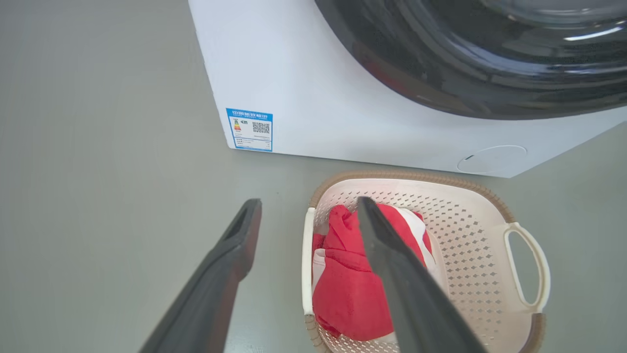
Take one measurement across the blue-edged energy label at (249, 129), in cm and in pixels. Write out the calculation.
Physical size ≈ 7.5 cm
Opposite edges: (230, 128), (273, 132)
Apparent size = √((273 − 230)² + (132 − 128)²) = 43 px
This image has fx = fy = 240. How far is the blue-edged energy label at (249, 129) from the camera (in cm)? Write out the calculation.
Distance from the camera = focal length × physical size ÷ apparent size = 240 × 7.5 ÷ 43 = 41.9 cm
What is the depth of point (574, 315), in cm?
49.6
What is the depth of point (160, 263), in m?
0.392
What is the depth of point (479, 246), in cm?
36.5
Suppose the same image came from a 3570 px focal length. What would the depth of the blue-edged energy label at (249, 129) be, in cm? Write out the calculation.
Distance from the camera = focal length × physical size ÷ apparent size = 3570 × 7.5 ÷ 43 = 622.7 cm
